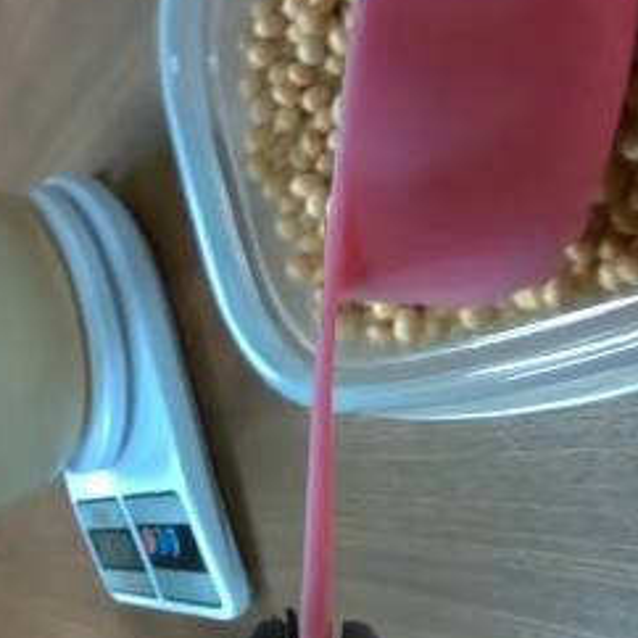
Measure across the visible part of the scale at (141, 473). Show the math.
Actual span ≈ 21.2 cm
Edges: (54, 177), (180, 613)
Span in pixels = √((180 - 54)² + (613 - 177)²) = 454 px
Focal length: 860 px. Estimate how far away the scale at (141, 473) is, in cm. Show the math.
Depth = focal length × actual span / span in pixels = 860 × 21.2 / 454 = 40.2 cm
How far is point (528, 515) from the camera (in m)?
0.234
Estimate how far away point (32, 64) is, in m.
0.467
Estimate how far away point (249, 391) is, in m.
0.344
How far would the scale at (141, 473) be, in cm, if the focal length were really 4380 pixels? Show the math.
Depth = focal length × actual span / span in pixels = 4380 × 21.2 / 454 = 204.5 cm
